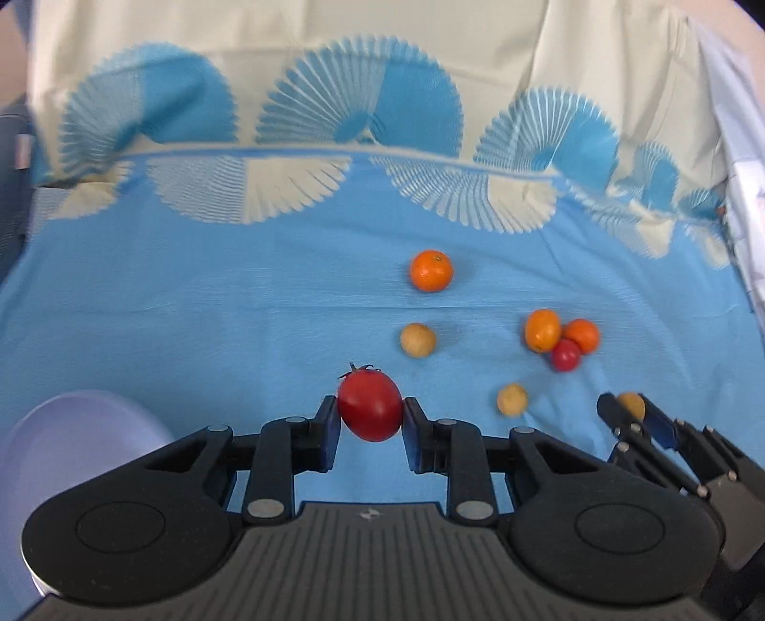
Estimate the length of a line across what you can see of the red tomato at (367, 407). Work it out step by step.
True size ≈ 2.5 cm
Edge pixels: (351, 430), (389, 377)
Size in the image = √((389 - 351)² + (430 - 377)²) = 65 px
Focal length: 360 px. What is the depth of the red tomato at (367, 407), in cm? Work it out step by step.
Depth = focal length × true size / size in the image = 360 × 2.5 / 65 = 13.8 cm
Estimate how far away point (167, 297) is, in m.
0.275
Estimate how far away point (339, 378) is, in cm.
26.0
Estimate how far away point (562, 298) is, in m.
0.339
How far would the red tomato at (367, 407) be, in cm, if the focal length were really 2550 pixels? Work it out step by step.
Depth = focal length × true size / size in the image = 2550 × 2.5 / 65 = 98.1 cm
